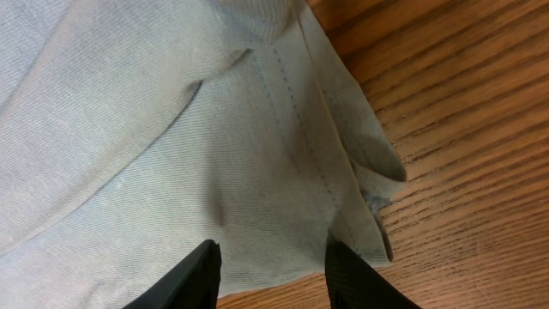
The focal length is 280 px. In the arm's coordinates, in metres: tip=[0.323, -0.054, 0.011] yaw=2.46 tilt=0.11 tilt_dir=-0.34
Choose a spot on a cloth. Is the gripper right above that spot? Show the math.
Cloth: at (191, 133)
Where the gripper would land: (276, 223)
Error right in the image ≈ -0.030 m
Error up in the image ≈ 0.036 m
Image right, in the arm's axes = (cos(yaw), sin(yaw)) = (cos(2.46), sin(2.46)) = (-0.777, 0.630)
Image up, in the arm's axes = (-sin(yaw), cos(yaw)) = (-0.630, -0.777)
Move = error right · image right + error up · image up = -0.030 · (-0.777, 0.630) + 0.036 · (-0.630, -0.777) = (0.001, -0.047) m
Target = tip + move = (0.323, -0.054) + (0.001, -0.047) = (0.324, -0.101) m
Length of the move = √(0.001² + (-0.047)²) = 0.047 m
Lined up (within 0.02 m)? 0.047 ≥ 0.02, so no
